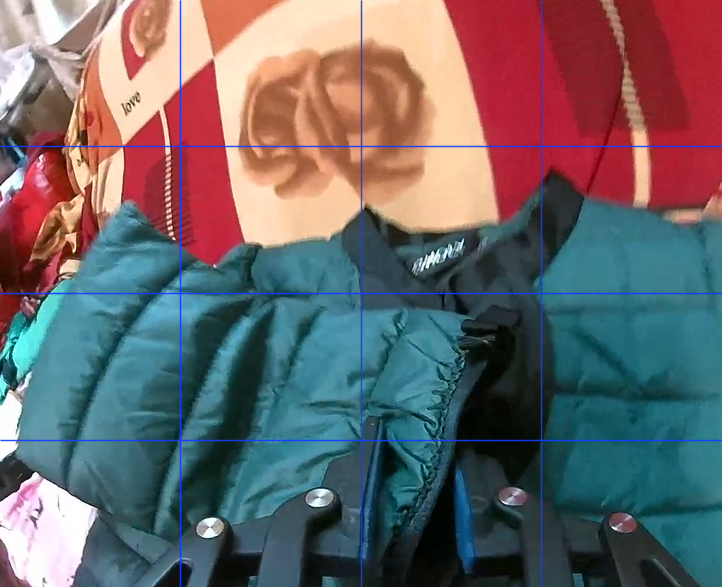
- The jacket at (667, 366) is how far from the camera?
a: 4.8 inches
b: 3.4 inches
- a
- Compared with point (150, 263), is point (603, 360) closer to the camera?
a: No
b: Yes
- b
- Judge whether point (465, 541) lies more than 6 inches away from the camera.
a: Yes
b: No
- b
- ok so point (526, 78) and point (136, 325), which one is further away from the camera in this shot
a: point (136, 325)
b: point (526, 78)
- b
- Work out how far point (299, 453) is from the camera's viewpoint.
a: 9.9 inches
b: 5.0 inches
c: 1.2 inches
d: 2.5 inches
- b
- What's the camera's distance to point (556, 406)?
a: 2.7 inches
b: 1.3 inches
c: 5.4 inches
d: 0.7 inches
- c
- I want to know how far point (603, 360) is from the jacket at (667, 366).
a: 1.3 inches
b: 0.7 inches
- a
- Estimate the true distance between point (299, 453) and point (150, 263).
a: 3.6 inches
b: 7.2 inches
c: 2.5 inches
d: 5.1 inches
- d
